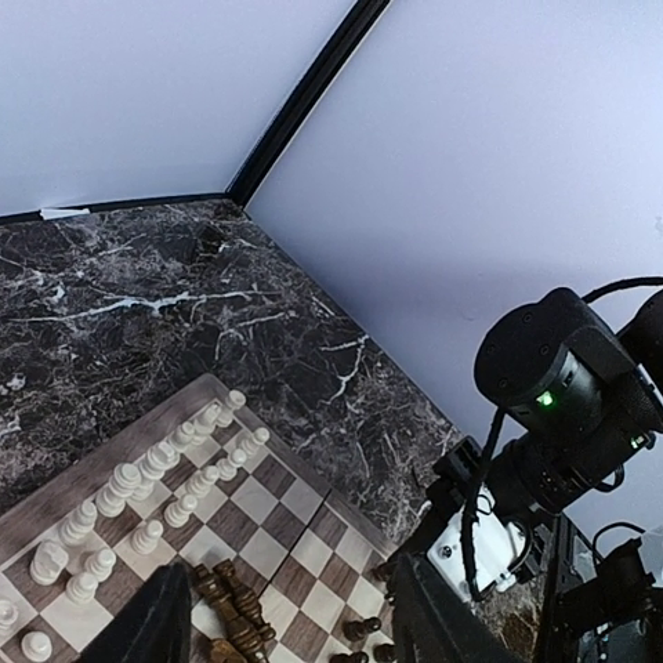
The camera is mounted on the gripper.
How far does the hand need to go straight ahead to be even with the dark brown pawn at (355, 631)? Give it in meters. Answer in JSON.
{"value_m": 0.112}
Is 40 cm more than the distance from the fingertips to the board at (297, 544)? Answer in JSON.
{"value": true}
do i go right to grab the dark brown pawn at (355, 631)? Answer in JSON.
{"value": true}
